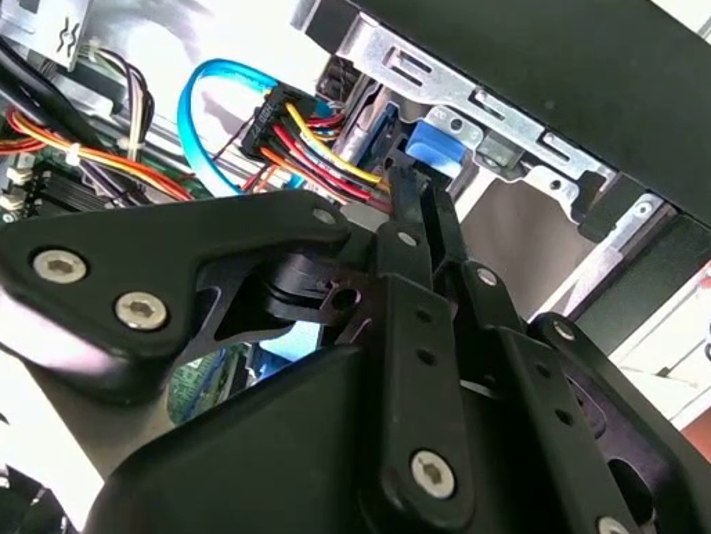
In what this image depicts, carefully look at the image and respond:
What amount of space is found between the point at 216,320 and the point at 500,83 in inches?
3.40

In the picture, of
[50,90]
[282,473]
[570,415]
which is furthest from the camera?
[50,90]

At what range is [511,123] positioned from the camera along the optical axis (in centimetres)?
14.0

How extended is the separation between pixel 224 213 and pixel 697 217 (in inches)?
5.03

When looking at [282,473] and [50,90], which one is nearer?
[282,473]

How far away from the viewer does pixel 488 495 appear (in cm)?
7.5

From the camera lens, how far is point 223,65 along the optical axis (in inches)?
7.06

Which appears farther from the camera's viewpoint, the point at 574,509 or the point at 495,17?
the point at 495,17

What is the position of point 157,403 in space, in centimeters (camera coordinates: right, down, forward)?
(-2.6, 1.8, 7.4)

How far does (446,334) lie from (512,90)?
71 mm

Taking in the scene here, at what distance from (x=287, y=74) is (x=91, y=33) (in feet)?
0.351

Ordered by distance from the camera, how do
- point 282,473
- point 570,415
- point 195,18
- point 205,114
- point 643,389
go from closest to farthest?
point 282,473
point 570,415
point 195,18
point 205,114
point 643,389

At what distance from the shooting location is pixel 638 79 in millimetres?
128

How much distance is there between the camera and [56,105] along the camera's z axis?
0.719 ft

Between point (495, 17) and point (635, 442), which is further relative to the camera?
point (495, 17)

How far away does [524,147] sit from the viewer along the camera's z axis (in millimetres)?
145

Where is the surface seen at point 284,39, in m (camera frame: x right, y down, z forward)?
(-0.038, -0.122, 0.289)

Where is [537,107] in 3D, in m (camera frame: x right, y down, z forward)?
(0.045, -0.040, 0.133)

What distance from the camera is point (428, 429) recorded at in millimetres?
71

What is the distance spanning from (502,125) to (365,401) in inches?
3.61

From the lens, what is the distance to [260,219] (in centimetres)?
10.2

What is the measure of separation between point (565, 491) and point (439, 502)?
0.74 inches

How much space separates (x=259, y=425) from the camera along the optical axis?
7.0 centimetres
